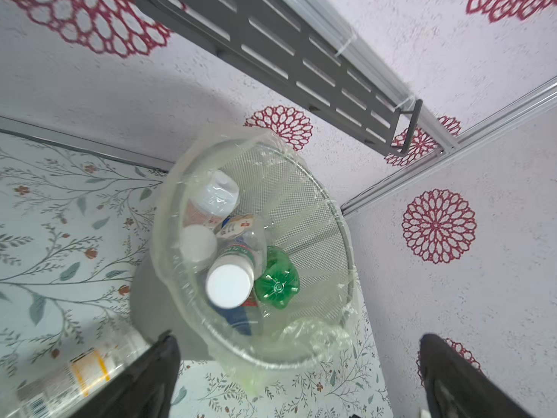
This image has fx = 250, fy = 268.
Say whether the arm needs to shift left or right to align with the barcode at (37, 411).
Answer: Left
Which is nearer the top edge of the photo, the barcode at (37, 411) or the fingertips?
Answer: The fingertips
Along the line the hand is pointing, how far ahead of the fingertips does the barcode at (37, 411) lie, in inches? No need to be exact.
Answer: 4 inches
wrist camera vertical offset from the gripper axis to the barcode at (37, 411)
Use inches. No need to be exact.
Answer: Down 9 inches
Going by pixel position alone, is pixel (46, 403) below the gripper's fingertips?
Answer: Yes
